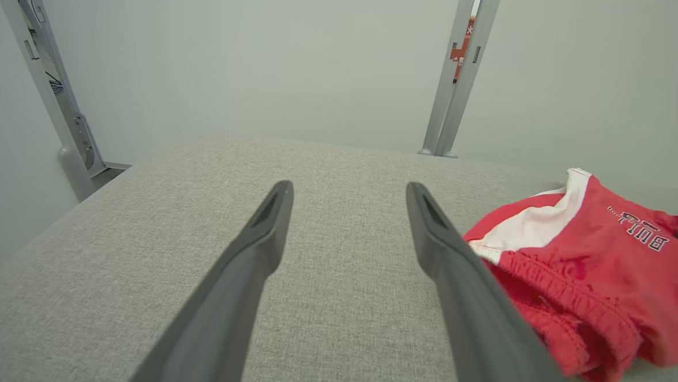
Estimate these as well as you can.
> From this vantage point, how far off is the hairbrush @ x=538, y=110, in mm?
I can't find the hairbrush in this picture.
> Where in the image can you see the garment?
x=594, y=266
> Judging from the image, how far is the point at x=624, y=41 from the point at x=453, y=246, in mm?
Going straight from the point at x=624, y=41 to the point at x=453, y=246 covers 811 millimeters.
